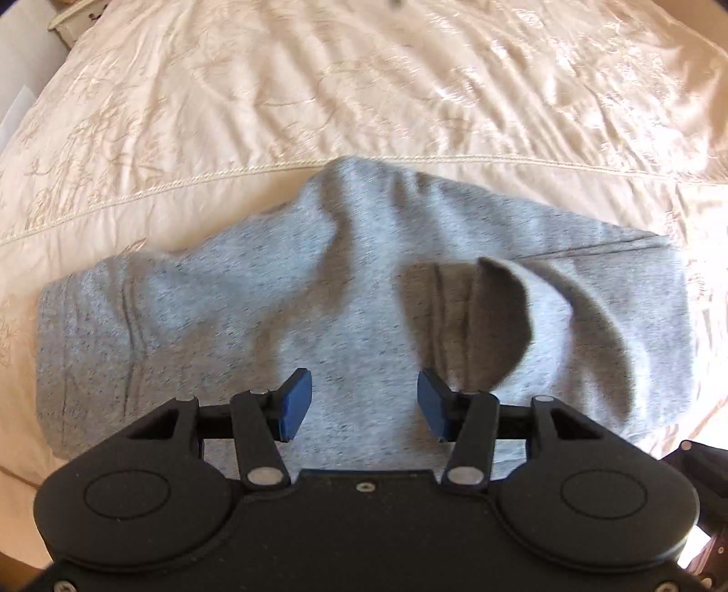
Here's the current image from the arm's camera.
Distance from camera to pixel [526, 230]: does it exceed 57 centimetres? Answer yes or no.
no

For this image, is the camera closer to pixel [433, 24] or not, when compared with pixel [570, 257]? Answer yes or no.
no

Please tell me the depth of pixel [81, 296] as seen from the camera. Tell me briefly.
Looks like 24.2 centimetres.

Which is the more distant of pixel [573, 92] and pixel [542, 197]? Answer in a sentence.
It's pixel [573, 92].

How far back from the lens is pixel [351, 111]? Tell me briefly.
Close to 29.8 centimetres.

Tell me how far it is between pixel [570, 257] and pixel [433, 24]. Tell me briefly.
~36.5 centimetres

